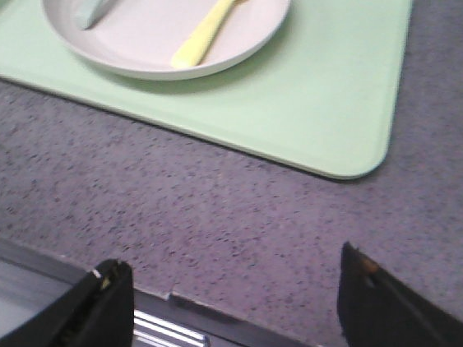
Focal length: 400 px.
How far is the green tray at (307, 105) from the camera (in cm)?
33.0
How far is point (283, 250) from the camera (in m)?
0.272
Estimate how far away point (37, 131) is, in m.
0.323
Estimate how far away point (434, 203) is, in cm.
28.9
